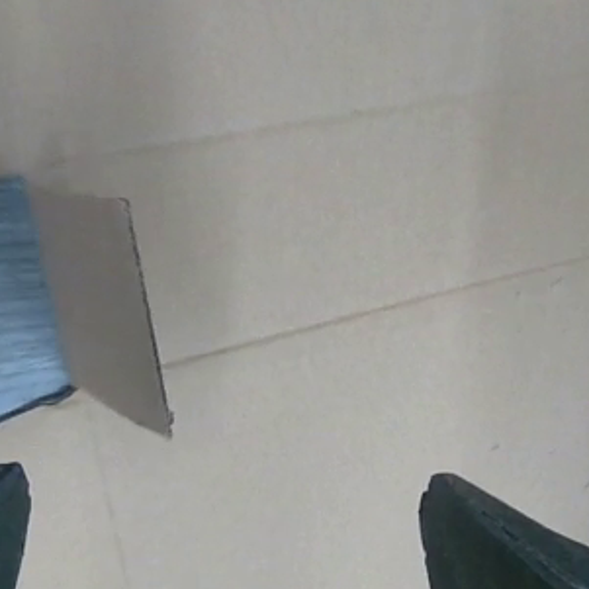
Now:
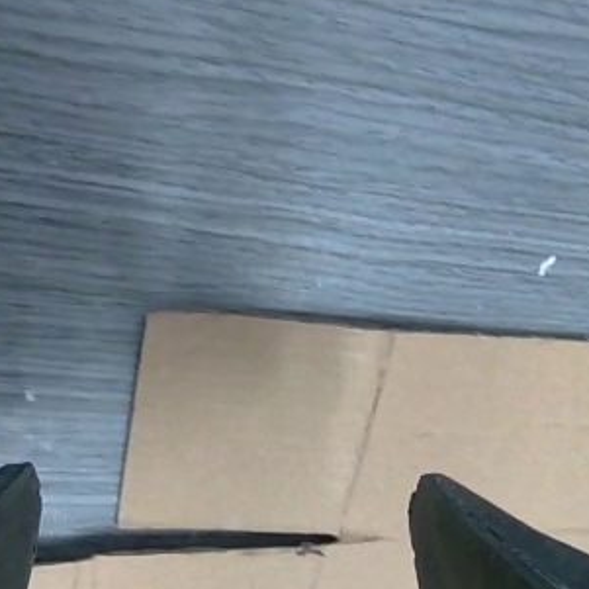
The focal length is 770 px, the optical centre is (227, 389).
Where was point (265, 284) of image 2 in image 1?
out of view
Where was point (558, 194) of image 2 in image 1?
out of view
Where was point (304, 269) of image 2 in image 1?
out of view
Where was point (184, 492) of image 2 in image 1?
out of view
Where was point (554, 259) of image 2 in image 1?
out of view
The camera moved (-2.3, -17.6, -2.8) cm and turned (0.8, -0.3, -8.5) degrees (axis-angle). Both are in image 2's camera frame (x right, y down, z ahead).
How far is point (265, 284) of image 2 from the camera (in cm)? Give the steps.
In image 1: out of view, so can't triangulate
Depth ≈ 17.3 cm
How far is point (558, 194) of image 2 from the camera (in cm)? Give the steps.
In image 1: out of view, so can't triangulate
Depth ≈ 18.7 cm
